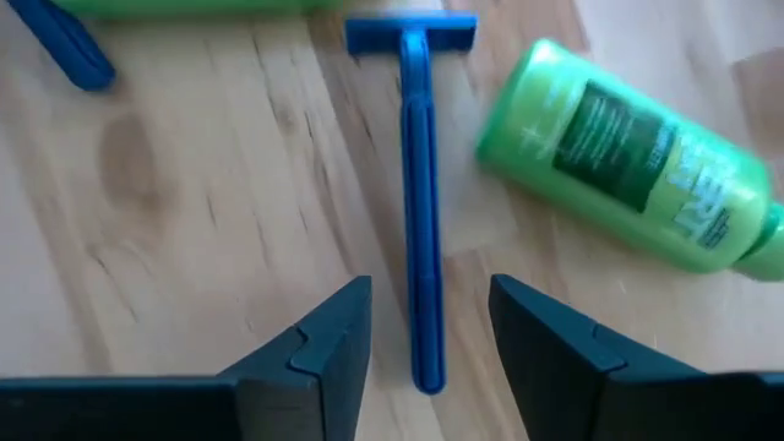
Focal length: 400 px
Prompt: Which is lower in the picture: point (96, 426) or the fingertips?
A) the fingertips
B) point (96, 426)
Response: B

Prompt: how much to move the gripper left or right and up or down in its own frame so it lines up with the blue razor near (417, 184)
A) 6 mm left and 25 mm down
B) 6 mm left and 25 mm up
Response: B

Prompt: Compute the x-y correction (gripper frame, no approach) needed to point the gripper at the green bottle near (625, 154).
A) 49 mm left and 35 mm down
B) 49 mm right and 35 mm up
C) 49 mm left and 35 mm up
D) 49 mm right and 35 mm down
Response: B

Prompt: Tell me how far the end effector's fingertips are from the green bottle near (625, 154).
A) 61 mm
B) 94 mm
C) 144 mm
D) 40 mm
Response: A

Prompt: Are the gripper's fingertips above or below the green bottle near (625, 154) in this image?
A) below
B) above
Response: A

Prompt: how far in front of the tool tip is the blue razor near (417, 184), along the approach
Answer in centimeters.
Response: 1.6 cm

